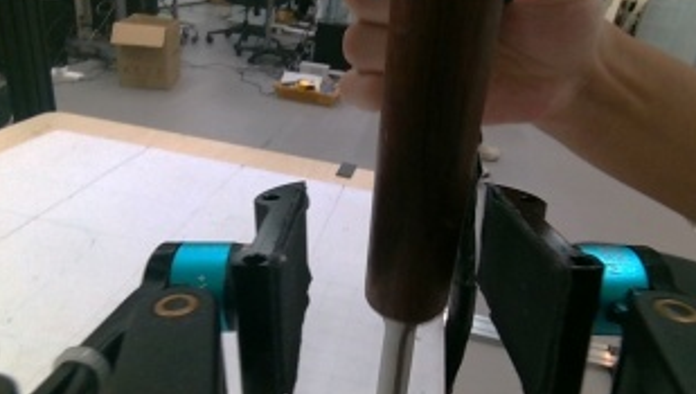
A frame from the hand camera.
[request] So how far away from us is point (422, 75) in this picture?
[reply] 82 millimeters
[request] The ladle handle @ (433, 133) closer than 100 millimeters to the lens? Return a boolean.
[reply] True
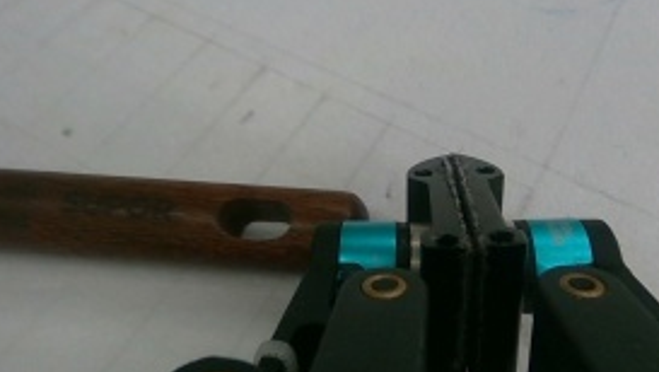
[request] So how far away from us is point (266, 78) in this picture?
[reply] 145 millimeters
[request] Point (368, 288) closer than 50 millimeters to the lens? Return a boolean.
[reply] False
